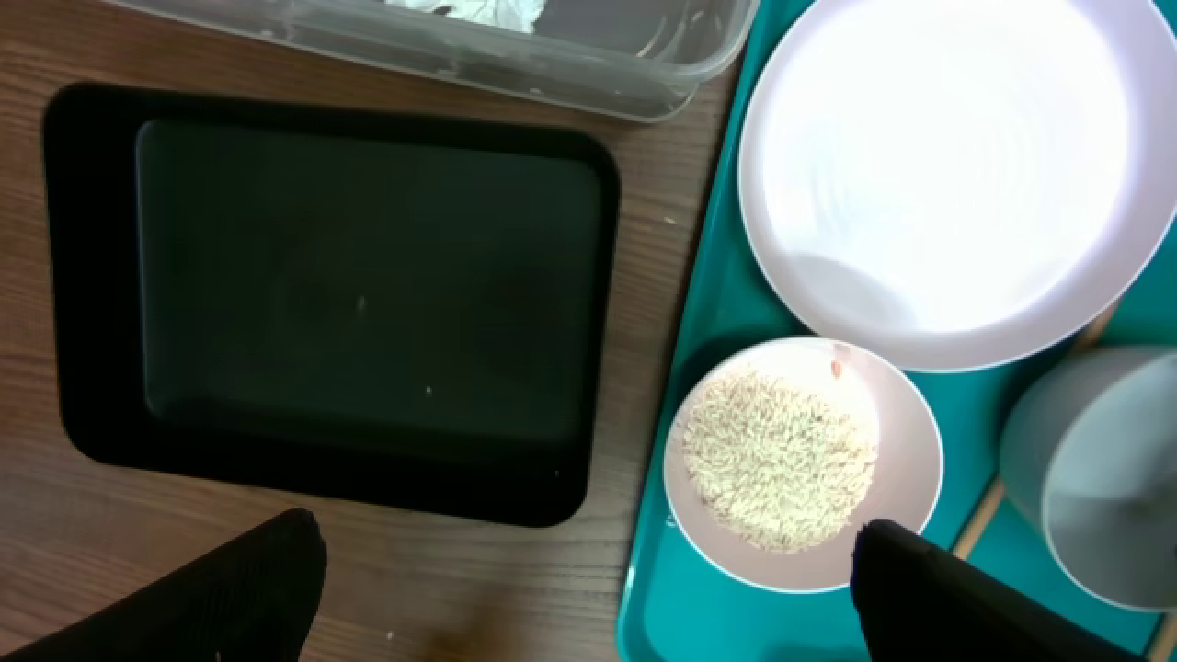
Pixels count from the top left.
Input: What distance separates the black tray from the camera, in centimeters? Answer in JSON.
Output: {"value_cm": 31.4}
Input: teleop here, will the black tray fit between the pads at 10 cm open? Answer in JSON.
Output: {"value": false}
